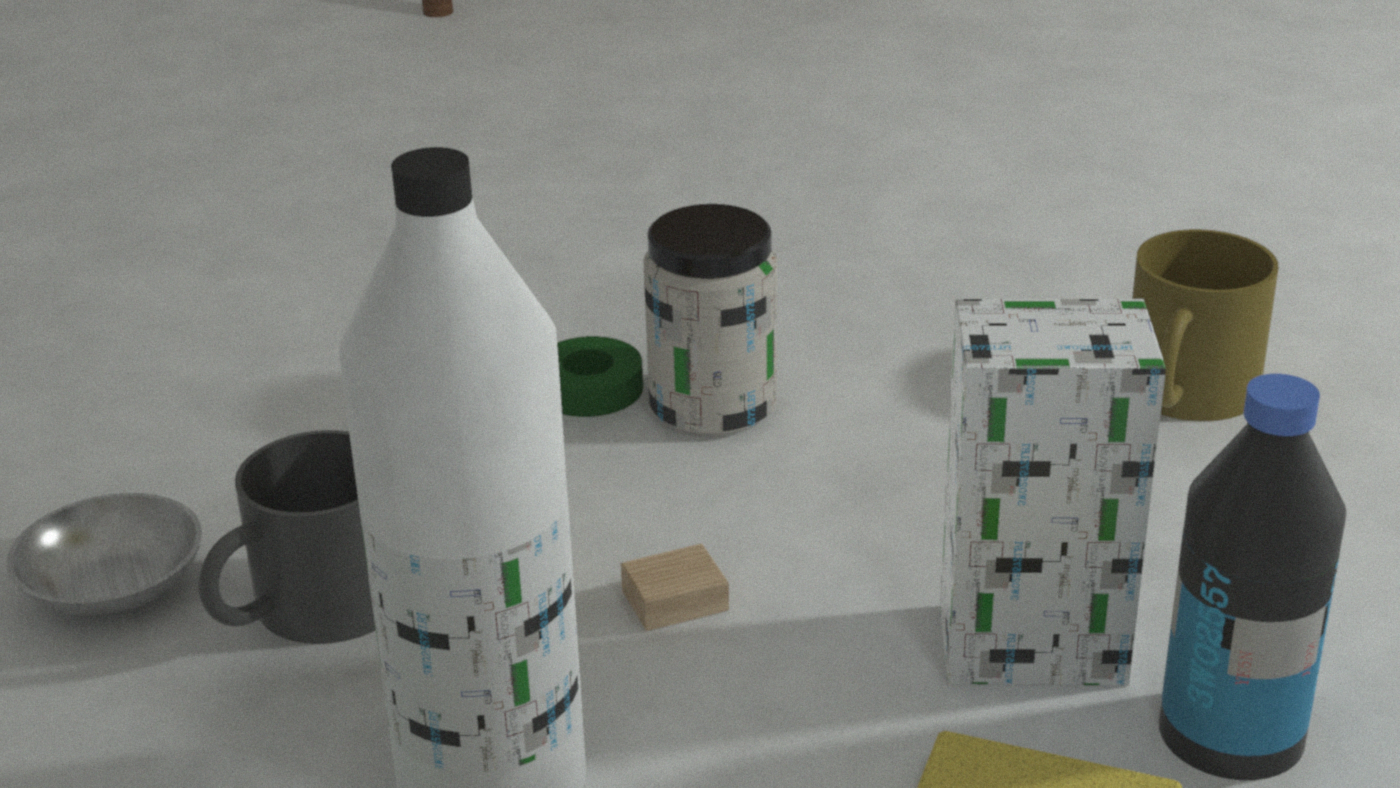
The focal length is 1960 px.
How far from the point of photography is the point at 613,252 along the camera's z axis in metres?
1.375

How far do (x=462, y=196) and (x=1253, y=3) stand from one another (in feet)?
3.992

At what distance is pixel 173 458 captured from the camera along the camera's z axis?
1.156 meters

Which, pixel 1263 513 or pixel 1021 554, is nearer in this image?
pixel 1263 513

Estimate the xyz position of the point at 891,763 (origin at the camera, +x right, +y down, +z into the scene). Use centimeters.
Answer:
(8.9, 17.3, 91.4)

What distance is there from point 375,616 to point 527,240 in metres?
0.586

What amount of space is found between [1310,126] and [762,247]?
626 millimetres

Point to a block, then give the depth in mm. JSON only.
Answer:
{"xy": [674, 587], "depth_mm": 1003}

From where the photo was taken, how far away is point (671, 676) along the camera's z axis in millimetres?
972

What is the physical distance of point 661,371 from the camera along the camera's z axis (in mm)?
1150

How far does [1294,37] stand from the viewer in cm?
170.2

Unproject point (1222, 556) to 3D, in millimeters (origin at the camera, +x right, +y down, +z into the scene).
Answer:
(226, 70, 846)

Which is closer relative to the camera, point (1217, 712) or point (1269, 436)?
point (1269, 436)

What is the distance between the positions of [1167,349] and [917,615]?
0.759 feet

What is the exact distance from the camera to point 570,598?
2.791 feet

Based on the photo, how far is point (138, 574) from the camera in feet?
3.443

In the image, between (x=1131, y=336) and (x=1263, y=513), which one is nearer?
(x=1263, y=513)

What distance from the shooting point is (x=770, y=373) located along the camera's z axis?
1159 millimetres
